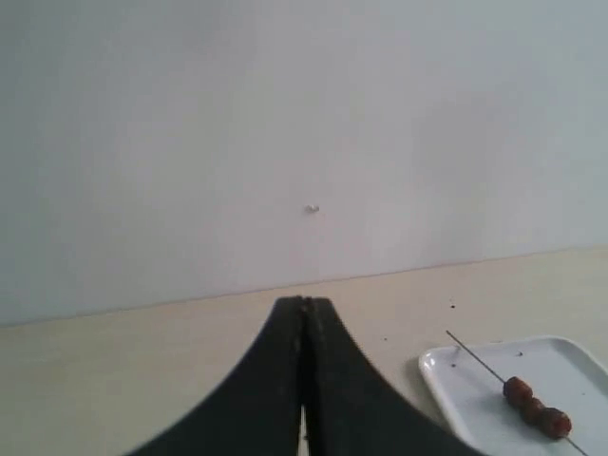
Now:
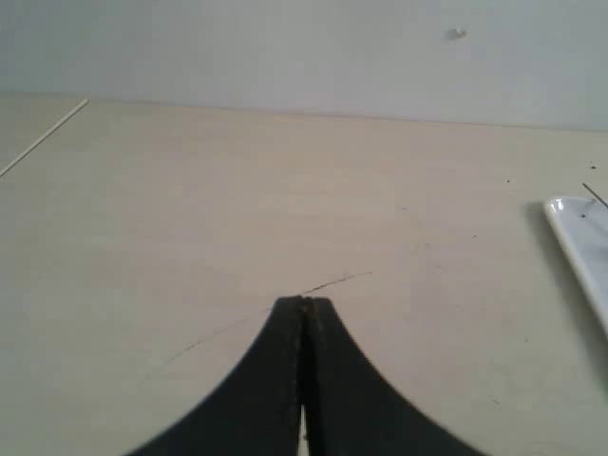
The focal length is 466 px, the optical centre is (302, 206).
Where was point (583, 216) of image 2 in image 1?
[453, 365]
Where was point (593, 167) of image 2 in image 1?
[452, 306]
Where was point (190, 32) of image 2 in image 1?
[55, 249]
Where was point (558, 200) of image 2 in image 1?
[429, 356]
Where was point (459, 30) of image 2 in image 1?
[313, 207]
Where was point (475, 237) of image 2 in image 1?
hidden
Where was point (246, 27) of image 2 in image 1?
[114, 234]
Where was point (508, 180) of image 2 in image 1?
[385, 338]
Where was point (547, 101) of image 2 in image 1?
[402, 249]
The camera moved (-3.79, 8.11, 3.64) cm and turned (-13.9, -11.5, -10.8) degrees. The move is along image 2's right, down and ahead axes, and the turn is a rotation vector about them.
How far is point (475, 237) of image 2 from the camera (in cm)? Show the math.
Match in image 1: hidden, so can't triangulate
Depth ≈ 45.6 cm
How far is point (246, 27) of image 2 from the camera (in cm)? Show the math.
Match in image 1: (114, 234)
Lens distortion: small
With the camera's turn undone = (114, 234) rotated by (13.9, 11.5, 10.8) degrees = (221, 96)
Shift in y = 96 - 27 = 69 px
Pixels from centre = 96 - 206 = -110 px
Depth = (focal length × move down - pixels from centre × move ahead) / shift = (466 × 8.11 - (-110) × 3.64) / 69 = (3779.26 - (-400.4)) / 69 = 4179.66 / 69 = 60.6 cm
